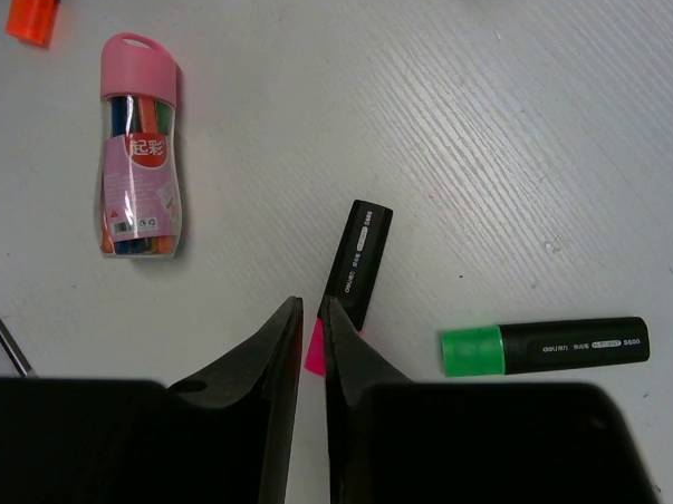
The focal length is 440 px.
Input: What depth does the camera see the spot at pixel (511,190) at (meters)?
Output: 0.246 m
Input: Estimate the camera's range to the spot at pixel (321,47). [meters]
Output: 0.264 m
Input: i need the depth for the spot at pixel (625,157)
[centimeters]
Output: 23.4 cm
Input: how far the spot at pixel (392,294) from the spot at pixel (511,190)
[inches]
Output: 3.5 in
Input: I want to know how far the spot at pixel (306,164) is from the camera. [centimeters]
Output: 26.8 cm
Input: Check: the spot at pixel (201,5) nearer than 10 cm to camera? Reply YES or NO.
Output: NO
